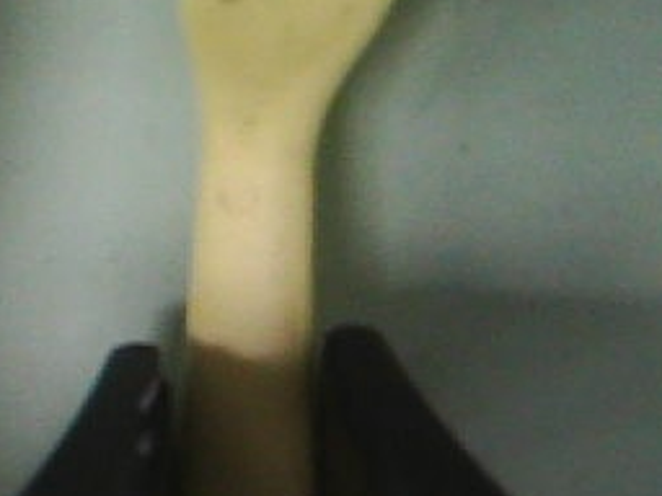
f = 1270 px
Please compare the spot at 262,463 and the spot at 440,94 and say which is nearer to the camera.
The spot at 262,463.
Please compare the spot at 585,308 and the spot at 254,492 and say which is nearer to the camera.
The spot at 254,492.
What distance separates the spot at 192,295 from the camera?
0.119 m.
